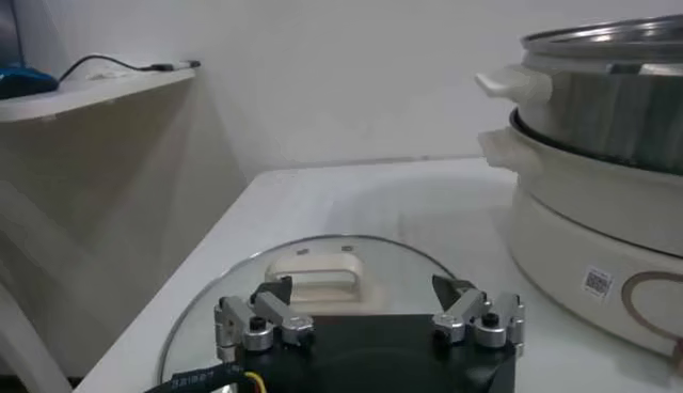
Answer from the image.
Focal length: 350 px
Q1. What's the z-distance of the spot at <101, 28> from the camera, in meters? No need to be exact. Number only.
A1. 0.65

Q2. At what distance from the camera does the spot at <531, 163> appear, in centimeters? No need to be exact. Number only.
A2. 29

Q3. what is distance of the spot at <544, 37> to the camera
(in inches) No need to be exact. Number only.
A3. 14

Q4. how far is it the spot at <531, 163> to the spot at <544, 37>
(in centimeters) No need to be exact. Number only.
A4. 15

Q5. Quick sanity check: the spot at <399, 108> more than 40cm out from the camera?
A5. Yes.

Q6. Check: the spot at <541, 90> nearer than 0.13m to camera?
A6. No.

